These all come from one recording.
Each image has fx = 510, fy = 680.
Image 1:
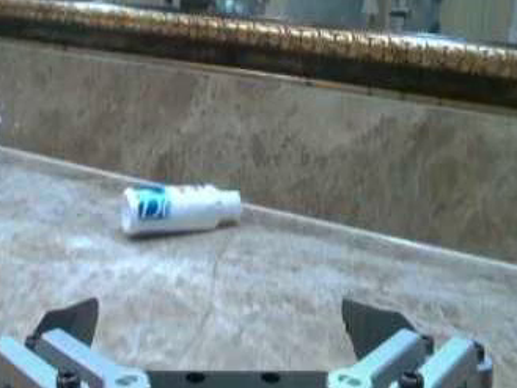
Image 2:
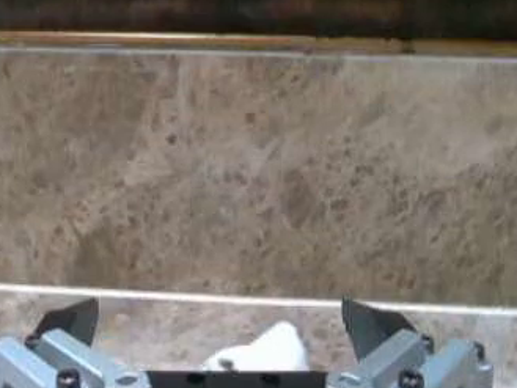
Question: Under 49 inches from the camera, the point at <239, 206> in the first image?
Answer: Yes.

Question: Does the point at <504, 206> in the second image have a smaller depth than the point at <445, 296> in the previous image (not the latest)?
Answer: Yes.

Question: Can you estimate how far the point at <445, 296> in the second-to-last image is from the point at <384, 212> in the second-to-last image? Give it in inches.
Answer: ~4.6 inches.

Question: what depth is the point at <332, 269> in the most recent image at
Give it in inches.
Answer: ~12.6 inches.

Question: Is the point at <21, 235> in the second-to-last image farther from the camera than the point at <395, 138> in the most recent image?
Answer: Yes.

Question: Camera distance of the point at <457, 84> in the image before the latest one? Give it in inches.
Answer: ~22.7 inches.

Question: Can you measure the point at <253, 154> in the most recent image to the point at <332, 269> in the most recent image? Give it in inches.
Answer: ~2.9 inches.

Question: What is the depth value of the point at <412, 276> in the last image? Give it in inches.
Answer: ~12.7 inches.

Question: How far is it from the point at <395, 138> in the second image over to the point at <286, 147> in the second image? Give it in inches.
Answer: ~2.4 inches.

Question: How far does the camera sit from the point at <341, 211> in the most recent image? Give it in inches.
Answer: ~12.2 inches.

